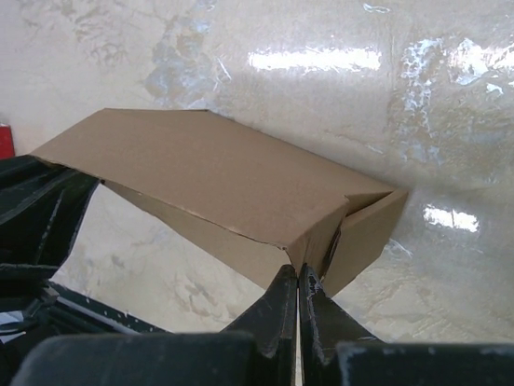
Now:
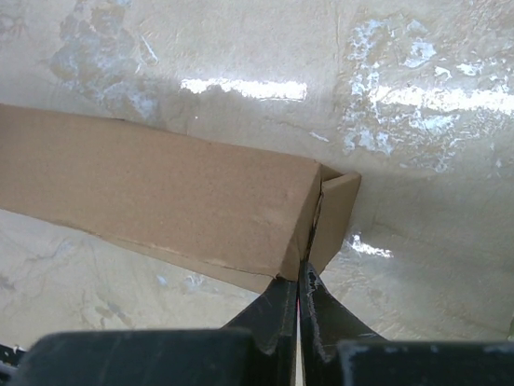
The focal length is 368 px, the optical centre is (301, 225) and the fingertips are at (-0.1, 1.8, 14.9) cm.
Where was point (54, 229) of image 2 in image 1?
[152, 221]
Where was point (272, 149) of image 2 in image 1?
[331, 158]
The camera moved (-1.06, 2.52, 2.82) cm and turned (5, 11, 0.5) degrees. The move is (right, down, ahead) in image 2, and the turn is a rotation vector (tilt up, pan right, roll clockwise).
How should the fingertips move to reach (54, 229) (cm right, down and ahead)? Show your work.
Match in image 1: (152, 221)
Lens distortion: small
Corrected for the turn = (152, 221) rotated by (-5, -11, -0.5) degrees = (61, 256)
Disparity in y = 256 − 229 = 27 px
Pixels from centre = 256 − 225 = 31 px
Depth = (focal length × move down − pixels from centre × move ahead) ÷ disparity = (368 × 2.52 − 31 × 2.82) ÷ 27 = (927.36 − 87.42) ÷ 27 = 839.94 ÷ 27 = 31.1 cm
Right of the camera ≈ -21.2 cm
Down from the camera ≈ 0.3 cm
From the fingertips = (right, down, depth) − fingertips = (-21.2, 0.3, 31.1) − (-0.1, 1.8, 14.9) = (-21.1, -1.5, 16.2) cm
Between the fingers? no
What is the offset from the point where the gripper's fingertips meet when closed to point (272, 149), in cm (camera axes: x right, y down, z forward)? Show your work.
Match in image 1: (331, 158)
Lens distortion: small
Corrected for the turn = (331, 158) rotated by (-5, -11, -0.5) degrees = (260, 191)
Disparity in y = 191 − 149 = 42 px
Pixels from centre = 191 − 225 = -34 px
Depth = (focal length × move down − pixels from centre × move ahead) ÷ disparity = (368 × 2.52 − (-34) × 2.82) ÷ 42 = (927.36 − (-95.88)) ÷ 42 = 1023.24 ÷ 42 = 24.4 cm
Right of the camera = (x − centre x) × depth ÷ focal length = (272 − 301) × 24.4 ÷ 368 = -1.9 cm
Down from the camera = (y − centre y) × depth ÷ focal length = (149 − 225) × 24.4 ÷ 368 = -5.0 cm
From the fingertips = (right, down, depth) − fingertips = (-1.9, -5.0, 24.4) − (-0.1, 1.8, 14.9) = (-1.8, -6.8, 9.5) cm
Between the fingers? no
